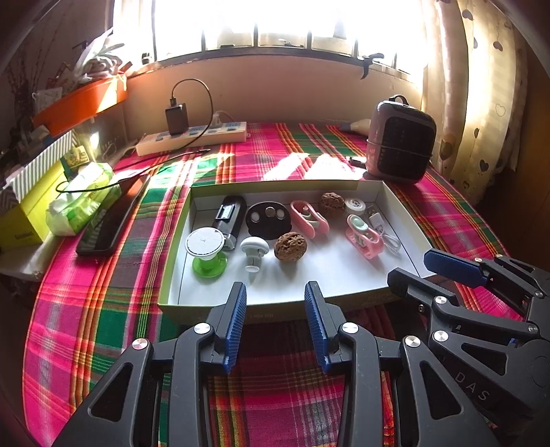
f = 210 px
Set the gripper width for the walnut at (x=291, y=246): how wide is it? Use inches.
The walnut at (x=291, y=246): about 1.1 in.
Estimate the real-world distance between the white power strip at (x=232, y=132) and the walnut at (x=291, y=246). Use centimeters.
approx 31.5 cm
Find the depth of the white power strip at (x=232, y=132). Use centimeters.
38.9 cm, roughly.
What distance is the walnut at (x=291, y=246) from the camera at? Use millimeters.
I'd say 182 mm.
